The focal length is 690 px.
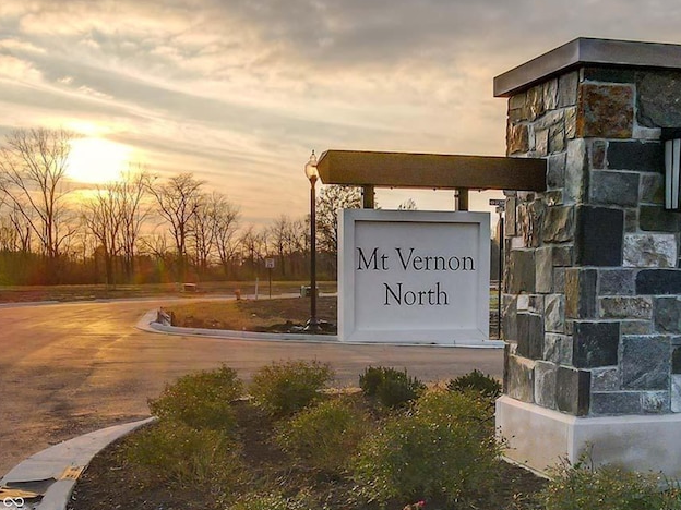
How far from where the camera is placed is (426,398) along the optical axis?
5.33 metres

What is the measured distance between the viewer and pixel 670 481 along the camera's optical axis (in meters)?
4.52

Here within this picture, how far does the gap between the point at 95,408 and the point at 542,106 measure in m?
6.60

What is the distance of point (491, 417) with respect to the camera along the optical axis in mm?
5728

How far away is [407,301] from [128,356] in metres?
10.5

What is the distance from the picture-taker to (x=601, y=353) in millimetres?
4509

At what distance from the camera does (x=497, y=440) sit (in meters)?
4.83

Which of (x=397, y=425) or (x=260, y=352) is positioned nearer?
(x=397, y=425)

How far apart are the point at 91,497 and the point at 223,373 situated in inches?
102

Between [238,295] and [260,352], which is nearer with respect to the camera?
[260,352]

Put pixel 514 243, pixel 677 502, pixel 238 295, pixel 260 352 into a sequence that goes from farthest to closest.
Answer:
pixel 238 295 > pixel 260 352 > pixel 514 243 > pixel 677 502

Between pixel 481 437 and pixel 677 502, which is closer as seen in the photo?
pixel 677 502

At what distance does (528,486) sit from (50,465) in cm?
370

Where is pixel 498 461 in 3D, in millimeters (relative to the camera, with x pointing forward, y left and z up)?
(4381, -1007, -1321)

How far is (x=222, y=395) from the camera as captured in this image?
665 cm

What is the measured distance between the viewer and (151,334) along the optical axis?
18200 millimetres

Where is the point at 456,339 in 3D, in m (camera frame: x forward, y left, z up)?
(4.36, -0.74, -0.54)

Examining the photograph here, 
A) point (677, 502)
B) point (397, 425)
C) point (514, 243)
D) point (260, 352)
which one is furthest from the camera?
point (260, 352)

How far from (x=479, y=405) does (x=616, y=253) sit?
174 centimetres

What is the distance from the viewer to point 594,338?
4494 millimetres

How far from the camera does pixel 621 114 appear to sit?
14.9 feet

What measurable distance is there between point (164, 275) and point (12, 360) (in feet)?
126

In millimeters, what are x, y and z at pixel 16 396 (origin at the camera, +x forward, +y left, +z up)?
(9496, 4468, -1952)
